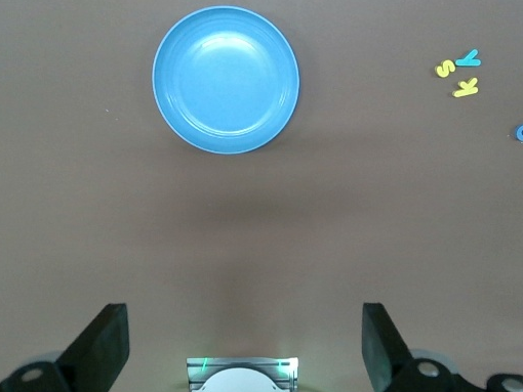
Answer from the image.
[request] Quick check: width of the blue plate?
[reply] About 19.6 centimetres.
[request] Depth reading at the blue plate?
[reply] About 54.7 centimetres.
